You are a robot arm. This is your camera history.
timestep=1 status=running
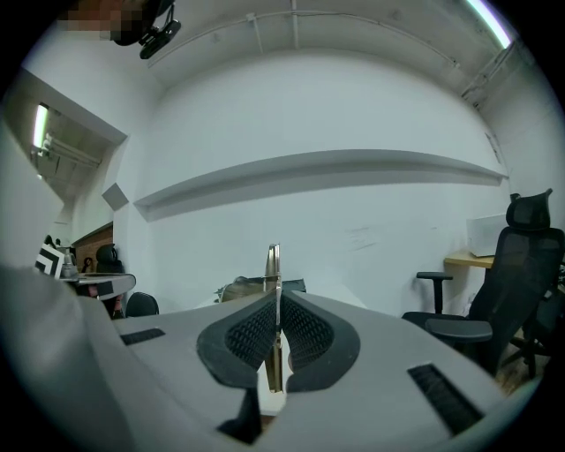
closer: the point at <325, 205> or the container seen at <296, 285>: The container seen at <296, 285>
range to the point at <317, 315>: 7cm
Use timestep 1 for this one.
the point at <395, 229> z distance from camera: 69cm
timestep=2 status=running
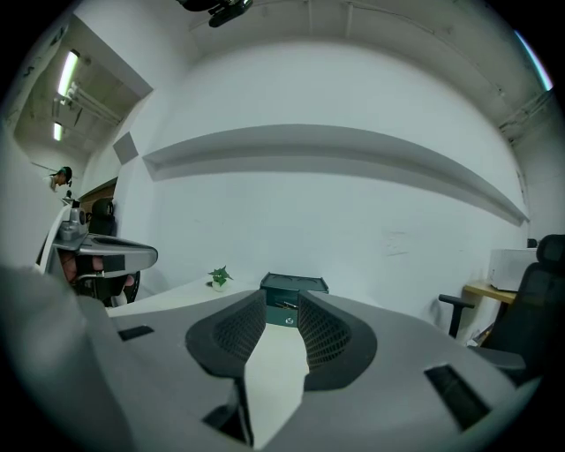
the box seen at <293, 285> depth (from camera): 48cm
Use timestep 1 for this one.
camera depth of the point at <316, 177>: 79cm
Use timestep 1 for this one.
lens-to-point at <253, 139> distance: 69cm
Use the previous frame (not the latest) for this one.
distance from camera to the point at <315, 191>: 78cm
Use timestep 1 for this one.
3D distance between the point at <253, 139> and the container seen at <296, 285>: 84cm
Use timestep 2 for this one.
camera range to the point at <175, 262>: 71cm
